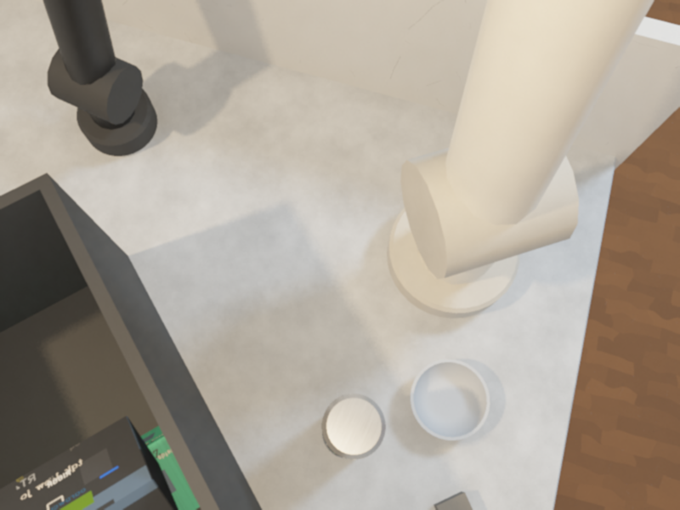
Q: Estimate depth: the point at 574,451. (in centimeters)
A: 131.8
Q: Is the distance from the camera to the point at 504,2 greater than the distance to the point at 220,467?
A: No.
Q: I need the actual distance from the can at 353,427 to the point at 504,2, not the on-screen one. (in centimeters)
A: 34.5
Q: Which is closer to where the photo was taken from, the point at 100,79 or the can at 353,427?
A: can at 353,427
Q: Please tell me the depth of the point at 386,52 as seen from the camera. (in centimeters)
A: 70.1
Q: the depth at the bowl at 450,399, in centimeters?
A: 67.3
